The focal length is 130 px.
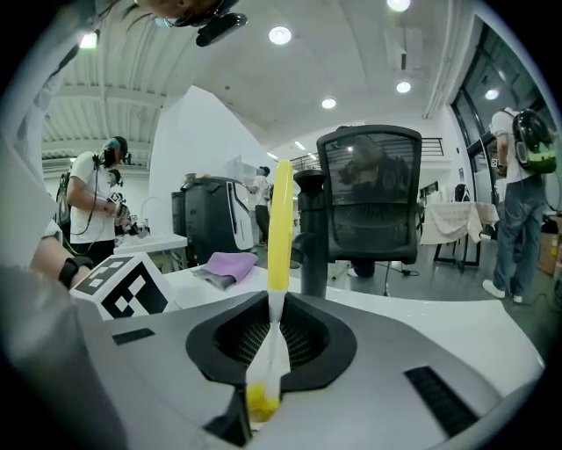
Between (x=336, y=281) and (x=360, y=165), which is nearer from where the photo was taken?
(x=360, y=165)

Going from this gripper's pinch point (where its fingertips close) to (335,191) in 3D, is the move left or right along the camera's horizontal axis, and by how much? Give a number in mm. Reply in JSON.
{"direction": "right", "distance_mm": 270}

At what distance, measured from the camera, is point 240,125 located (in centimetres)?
287.3

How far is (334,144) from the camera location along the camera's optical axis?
19.49 inches

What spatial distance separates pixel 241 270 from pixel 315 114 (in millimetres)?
6705

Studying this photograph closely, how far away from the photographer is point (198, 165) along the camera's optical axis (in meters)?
2.099

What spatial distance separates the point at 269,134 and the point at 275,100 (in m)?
2.066

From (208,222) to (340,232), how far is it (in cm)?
113.1

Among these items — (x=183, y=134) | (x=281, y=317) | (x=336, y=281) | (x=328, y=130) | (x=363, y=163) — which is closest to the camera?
(x=281, y=317)

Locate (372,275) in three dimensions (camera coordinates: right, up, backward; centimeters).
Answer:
(89.1, -49.1, -107.6)

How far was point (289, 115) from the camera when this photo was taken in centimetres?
491.6

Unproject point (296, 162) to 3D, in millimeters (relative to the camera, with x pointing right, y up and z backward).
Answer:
(847, 3197, -6414)

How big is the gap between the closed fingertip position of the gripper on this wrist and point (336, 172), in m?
0.594

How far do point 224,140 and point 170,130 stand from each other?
1.260 metres

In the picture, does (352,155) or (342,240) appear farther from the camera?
(342,240)

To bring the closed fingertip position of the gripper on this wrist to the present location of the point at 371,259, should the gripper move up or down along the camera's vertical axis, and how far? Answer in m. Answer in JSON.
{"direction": "down", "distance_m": 0.108}

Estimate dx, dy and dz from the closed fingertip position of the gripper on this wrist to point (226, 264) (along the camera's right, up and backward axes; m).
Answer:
(-0.130, -0.048, -0.211)

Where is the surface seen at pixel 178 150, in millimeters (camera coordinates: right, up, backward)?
(-1707, 1245, -1749)

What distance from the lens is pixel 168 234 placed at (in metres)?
1.054

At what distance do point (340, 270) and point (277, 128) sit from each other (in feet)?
22.735

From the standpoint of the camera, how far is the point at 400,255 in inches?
18.02

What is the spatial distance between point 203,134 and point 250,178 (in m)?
1.390

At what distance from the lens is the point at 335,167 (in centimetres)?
54.6

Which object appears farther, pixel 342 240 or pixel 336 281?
pixel 336 281

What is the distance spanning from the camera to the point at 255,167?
10.083 feet

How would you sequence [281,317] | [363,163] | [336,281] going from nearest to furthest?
[281,317]
[363,163]
[336,281]

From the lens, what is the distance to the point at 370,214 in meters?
0.554
